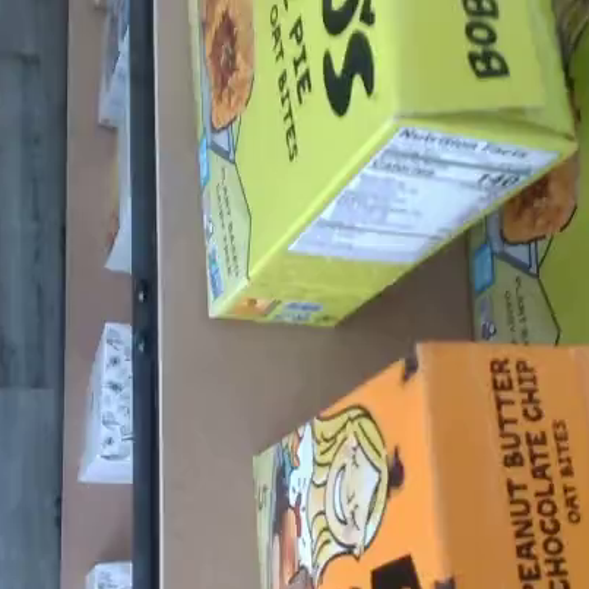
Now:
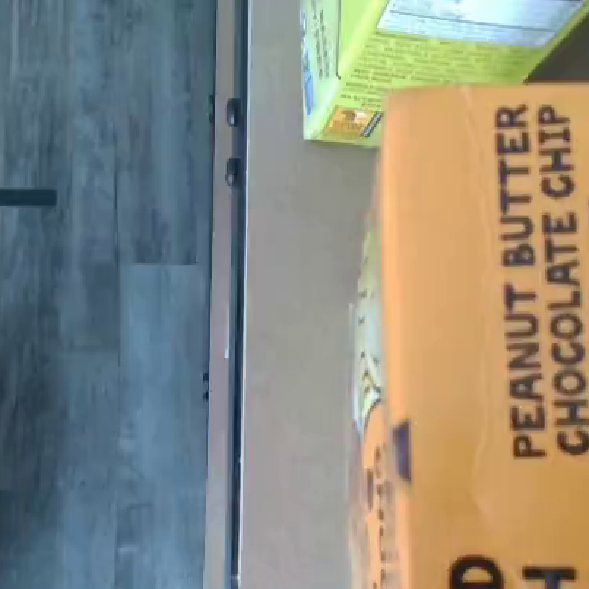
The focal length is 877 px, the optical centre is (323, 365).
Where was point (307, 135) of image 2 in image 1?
[213, 313]
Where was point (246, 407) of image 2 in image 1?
[166, 551]
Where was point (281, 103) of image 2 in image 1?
[189, 286]
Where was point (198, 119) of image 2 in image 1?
[47, 247]
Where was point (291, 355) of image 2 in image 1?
[205, 503]
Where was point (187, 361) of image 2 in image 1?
[37, 486]
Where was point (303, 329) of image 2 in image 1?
[214, 479]
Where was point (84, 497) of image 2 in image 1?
out of view
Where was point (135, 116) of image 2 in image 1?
out of view
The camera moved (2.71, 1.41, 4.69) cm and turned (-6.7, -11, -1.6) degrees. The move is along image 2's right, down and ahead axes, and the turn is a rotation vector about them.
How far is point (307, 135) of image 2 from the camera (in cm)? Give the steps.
In image 1: (213, 313)
Lens distortion: small
Corrected for the turn = (213, 313) rotated by (6.7, 11, 1.6) degrees = (385, 208)
Disparity in x = 385 − 307 = 78 px
Pixels from centre = 385 − 323 = 62 px
Depth = (focal length × move right − pixels from centre × move ahead) ÷ disparity = (877 × 2.71 − 62 × 4.69) ÷ 78 = (2376.67 − 290.78) ÷ 78 = 2085.89 ÷ 78 = 26.7 cm
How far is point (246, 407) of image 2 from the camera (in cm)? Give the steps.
In image 1: (166, 551)
Lens distortion: small
Corrected for the turn = (166, 551) rotated by (6.7, 11, 1.6) degrees = (334, 442)
Disparity in x = 334 − 246 = 88 px
Pixels from centre = 334 − 323 = 11 px
Depth = (focal length × move right − pixels from centre × move ahead) ÷ disparity = (877 × 2.71 − 11 × 4.69) ÷ 88 = (2376.67 − 51.59) ÷ 88 = 2325.08 ÷ 88 = 26.4 cm
